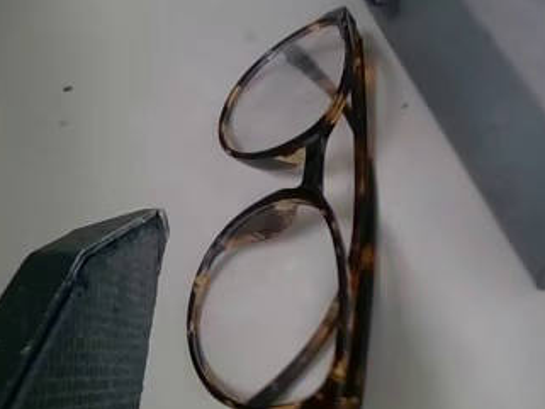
I'd like the distance from the camera to the spot at x=106, y=111.
(1) 0.43 m
(2) 0.22 m
(3) 0.11 m
(4) 0.05 m
=> 2
I'd like the distance from the camera to the spot at x=192, y=170.
(1) 0.32 m
(2) 0.13 m
(3) 0.51 m
(4) 0.20 m
=> 4
I'd like the distance from the camera to the spot at x=410, y=248.
(1) 0.18 m
(2) 0.06 m
(3) 0.04 m
(4) 0.11 m
=> 1
I'd like the distance from the camera to the spot at x=364, y=367.
(1) 0.08 m
(2) 0.16 m
(3) 0.71 m
(4) 0.34 m
=> 2
I'd like the distance from the camera to the spot at x=26, y=275.
(1) 0.13 m
(2) 0.39 m
(3) 0.23 m
(4) 0.07 m
=> 4
I'd like the distance from the camera to the spot at x=101, y=246.
(1) 0.12 m
(2) 0.19 m
(3) 0.05 m
(4) 0.08 m
=> 4
At what distance from the camera does the spot at x=389, y=95 appear?
(1) 0.21 m
(2) 0.11 m
=> 1
